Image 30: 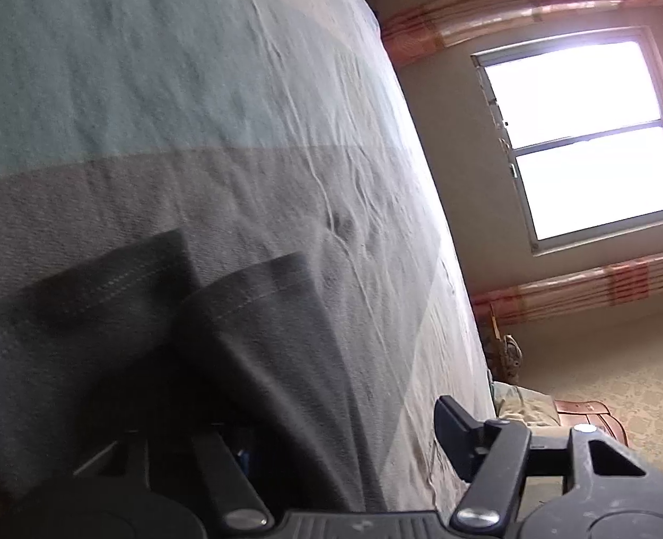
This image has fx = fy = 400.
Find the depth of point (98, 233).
11.8 cm

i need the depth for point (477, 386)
98.0 cm

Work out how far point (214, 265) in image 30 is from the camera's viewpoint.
17.1 cm

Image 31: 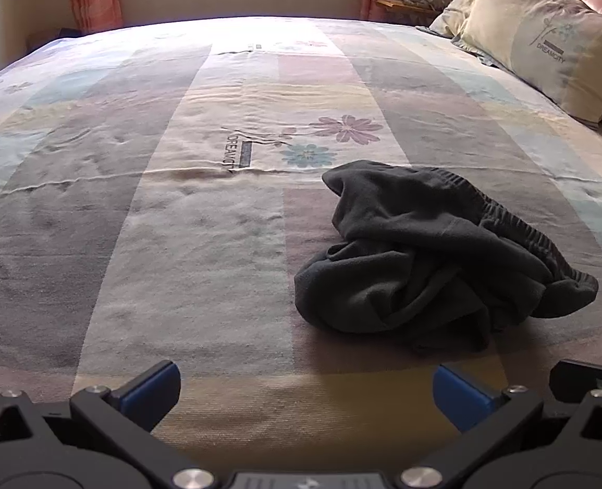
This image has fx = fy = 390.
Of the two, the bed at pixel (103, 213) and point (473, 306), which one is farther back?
the bed at pixel (103, 213)

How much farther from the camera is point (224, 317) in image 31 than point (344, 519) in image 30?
24.8 cm

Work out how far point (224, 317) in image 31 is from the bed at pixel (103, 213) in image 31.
20.6 cm

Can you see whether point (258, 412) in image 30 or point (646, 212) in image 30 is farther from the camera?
point (646, 212) in image 30

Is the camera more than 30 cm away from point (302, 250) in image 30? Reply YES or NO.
NO

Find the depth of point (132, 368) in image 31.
26.4 cm

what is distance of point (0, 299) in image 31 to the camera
30.0 cm

